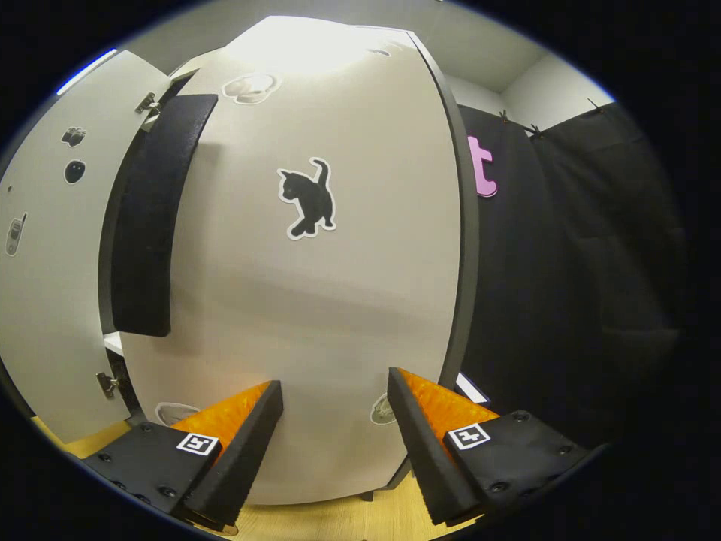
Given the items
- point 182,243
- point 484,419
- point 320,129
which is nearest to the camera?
point 484,419

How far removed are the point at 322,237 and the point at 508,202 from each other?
0.82 meters

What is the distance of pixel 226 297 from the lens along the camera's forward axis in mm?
116

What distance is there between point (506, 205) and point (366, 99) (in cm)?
74.3

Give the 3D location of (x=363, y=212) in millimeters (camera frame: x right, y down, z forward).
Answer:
(2, -41, 145)

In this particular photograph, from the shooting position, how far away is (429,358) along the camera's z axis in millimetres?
165

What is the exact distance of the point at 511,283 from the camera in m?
0.67

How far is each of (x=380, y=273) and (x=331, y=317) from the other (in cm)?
4.3

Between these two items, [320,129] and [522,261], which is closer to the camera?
[320,129]

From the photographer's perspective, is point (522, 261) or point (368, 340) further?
point (522, 261)

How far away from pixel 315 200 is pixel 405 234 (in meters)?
0.06

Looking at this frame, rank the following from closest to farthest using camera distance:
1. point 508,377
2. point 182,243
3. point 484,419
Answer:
1. point 484,419
2. point 182,243
3. point 508,377

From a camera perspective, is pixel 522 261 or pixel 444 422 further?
pixel 522 261

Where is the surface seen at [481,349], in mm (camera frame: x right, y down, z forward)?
(396, 275, 661)

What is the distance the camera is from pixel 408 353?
15.8 centimetres

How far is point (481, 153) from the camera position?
71.2cm

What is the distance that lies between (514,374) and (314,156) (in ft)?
3.00

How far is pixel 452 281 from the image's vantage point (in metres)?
0.17

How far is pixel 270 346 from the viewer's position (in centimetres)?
12.5

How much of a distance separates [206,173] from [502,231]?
2.652 feet

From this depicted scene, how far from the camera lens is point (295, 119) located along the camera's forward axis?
0.431 ft

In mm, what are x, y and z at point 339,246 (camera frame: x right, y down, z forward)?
(-12, -16, 139)

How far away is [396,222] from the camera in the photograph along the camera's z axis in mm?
154
